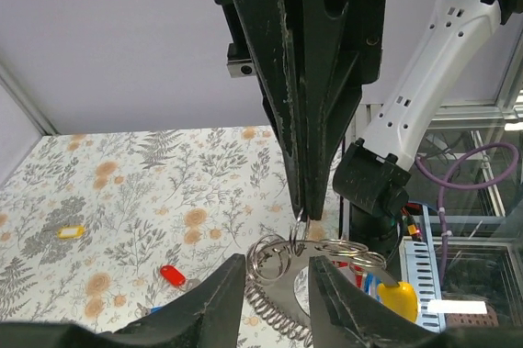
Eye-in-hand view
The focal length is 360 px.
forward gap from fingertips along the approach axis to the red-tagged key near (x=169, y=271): 20.3 cm
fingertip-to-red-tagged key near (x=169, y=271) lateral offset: left: 16.8 cm
